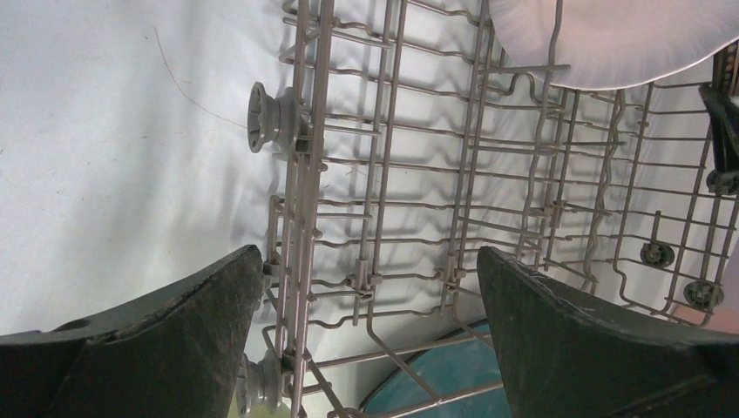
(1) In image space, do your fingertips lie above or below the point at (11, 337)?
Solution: The fingertips appear above the point at (11, 337) in the picture.
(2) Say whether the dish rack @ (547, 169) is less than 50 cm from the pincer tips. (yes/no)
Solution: yes
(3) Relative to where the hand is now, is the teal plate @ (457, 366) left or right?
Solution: Looks like right.
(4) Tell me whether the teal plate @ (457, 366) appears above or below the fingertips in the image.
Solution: In the image, the teal plate @ (457, 366) is below the fingertips.
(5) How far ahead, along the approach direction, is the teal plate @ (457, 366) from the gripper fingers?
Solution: That'd be 2.3 cm.
